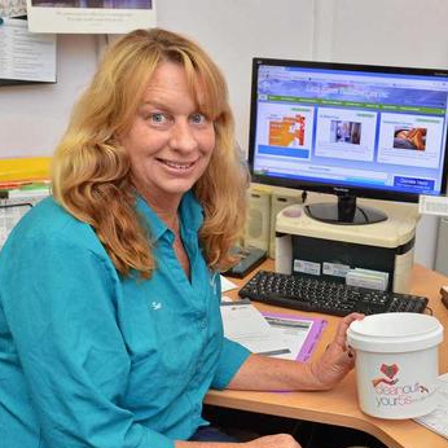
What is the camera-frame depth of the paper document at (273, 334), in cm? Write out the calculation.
Edge pixels: (220, 311), (320, 335)
True size across the line of sight ≈ 22.2 cm
Size in the image = √((320 − 220)² + (335 − 311)²) = 103 px
Focal length ≈ 780 px
Distance from the camera = focal length × true size / size in the image = 780 × 22.2 / 103 = 168.1 cm
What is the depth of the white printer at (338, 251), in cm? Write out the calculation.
Edge pixels: (274, 232), (414, 249)
True size across the line of sight ≈ 33.8 cm
Size in the image = √((414 − 274)² + (249 − 232)²) = 141 px
Distance from the camera = focal length × true size / size in the image = 780 × 33.8 / 141 = 187.0 cm
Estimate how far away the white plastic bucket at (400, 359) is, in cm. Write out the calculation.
Edge pixels: (394, 312), (394, 420)
True size across the line of sight ≈ 17.9 cm
Size in the image = 420 − 312 = 108 px
Distance from the camera = focal length × true size / size in the image = 780 × 17.9 / 108 = 129.3 cm
